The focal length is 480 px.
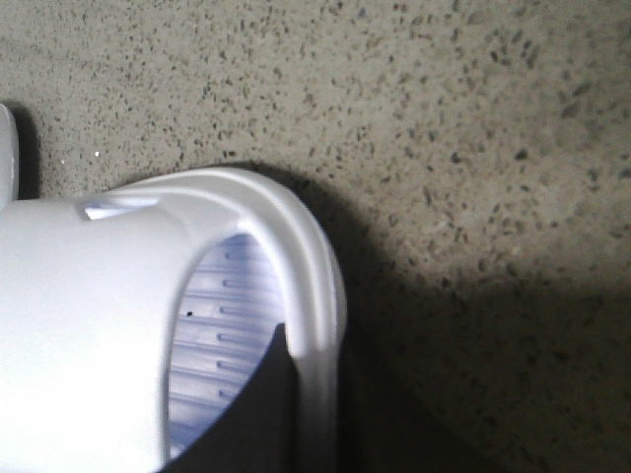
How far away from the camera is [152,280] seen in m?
0.129

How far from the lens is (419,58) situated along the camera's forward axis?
115mm

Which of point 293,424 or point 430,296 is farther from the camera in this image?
point 430,296

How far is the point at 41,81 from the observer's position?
0.815 feet

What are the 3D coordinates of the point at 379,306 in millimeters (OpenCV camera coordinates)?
(15, 21, 124)

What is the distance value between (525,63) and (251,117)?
8.2cm

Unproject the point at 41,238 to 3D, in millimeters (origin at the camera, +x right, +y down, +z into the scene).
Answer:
(-90, 4, 158)

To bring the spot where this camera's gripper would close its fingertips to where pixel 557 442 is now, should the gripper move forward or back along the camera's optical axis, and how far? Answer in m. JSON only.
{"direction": "back", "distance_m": 0.020}

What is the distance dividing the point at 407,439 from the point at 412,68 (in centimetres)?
8.4

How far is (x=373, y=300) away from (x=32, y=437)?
109mm

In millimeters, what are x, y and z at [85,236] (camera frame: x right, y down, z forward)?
(-72, 3, 149)

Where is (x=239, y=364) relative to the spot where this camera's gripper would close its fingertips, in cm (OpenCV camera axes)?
(-2.5, 1.0, 3.0)

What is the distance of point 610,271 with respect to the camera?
9.1 cm

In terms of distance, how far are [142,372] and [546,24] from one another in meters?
0.122

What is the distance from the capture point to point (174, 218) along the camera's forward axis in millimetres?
135

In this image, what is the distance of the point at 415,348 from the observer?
0.117 metres

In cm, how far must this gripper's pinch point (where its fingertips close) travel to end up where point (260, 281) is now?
3.3

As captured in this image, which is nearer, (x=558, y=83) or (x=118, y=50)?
(x=558, y=83)

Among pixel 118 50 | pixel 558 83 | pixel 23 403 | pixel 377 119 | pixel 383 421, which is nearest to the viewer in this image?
pixel 383 421

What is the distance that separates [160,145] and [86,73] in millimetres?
68

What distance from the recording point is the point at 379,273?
0.123m

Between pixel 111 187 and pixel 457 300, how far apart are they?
15.7cm

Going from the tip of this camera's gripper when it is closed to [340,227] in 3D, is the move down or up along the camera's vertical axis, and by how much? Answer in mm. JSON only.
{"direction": "up", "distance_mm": 32}

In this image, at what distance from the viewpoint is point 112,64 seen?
204 mm

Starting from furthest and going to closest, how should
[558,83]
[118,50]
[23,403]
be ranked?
1. [118,50]
2. [23,403]
3. [558,83]

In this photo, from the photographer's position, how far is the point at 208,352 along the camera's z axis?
0.152 metres
